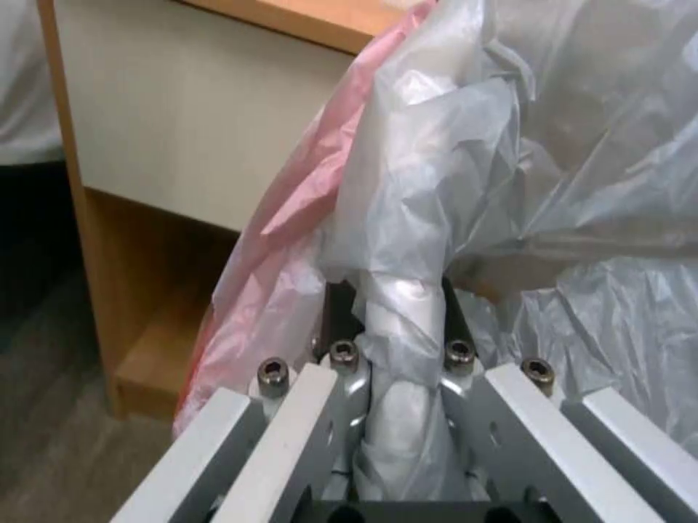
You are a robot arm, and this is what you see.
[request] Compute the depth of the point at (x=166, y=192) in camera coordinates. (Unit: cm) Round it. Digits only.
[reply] 34
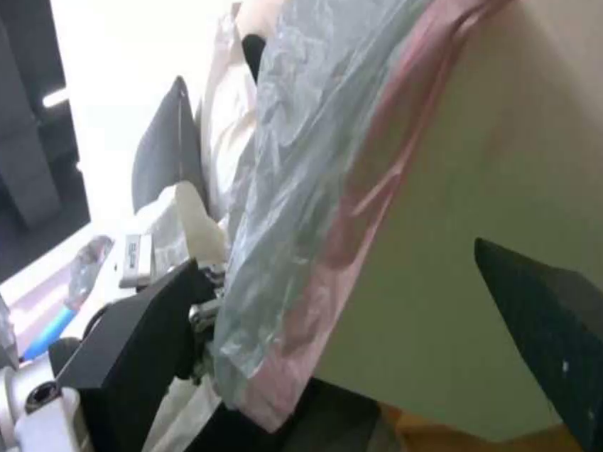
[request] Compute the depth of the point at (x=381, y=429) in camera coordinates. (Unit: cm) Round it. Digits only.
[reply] 70
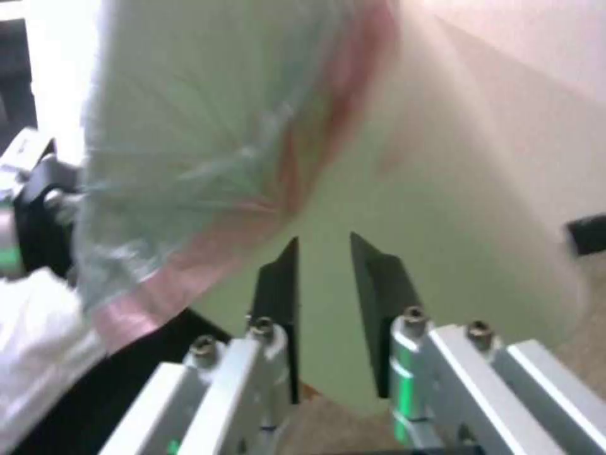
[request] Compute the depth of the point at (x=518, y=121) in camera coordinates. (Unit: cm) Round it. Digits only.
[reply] 55
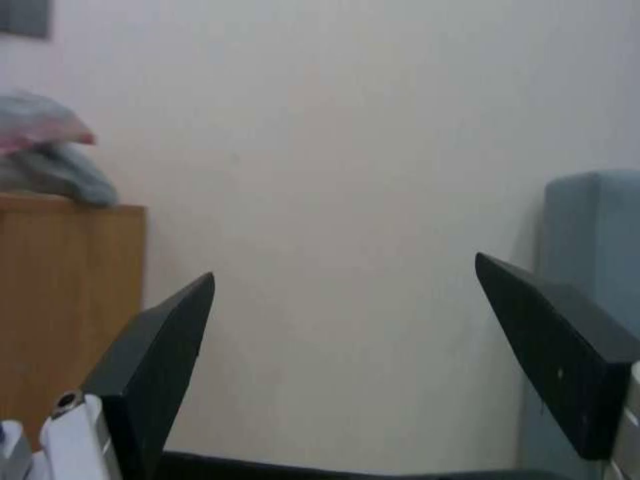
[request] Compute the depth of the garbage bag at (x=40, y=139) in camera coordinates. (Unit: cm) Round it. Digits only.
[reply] 43
